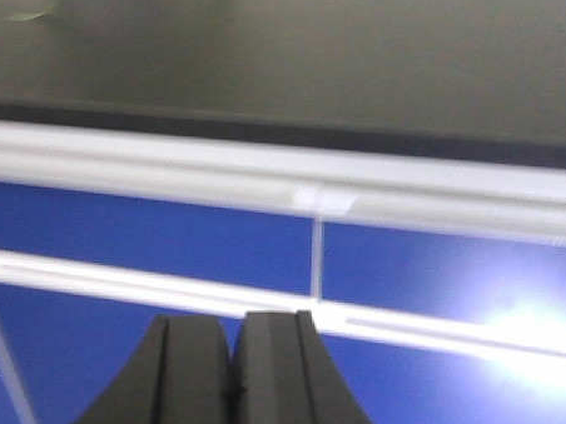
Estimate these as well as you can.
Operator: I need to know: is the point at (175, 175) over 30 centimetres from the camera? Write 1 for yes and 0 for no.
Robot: 1
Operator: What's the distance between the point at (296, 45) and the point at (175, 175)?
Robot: 16.4 centimetres
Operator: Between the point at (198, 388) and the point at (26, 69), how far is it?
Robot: 51.8 centimetres
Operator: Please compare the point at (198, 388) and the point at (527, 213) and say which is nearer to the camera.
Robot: the point at (198, 388)
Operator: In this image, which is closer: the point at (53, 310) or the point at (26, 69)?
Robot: the point at (26, 69)
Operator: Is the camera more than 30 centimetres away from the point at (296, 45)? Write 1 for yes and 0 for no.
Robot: 1
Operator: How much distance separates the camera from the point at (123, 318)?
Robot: 67.5 centimetres
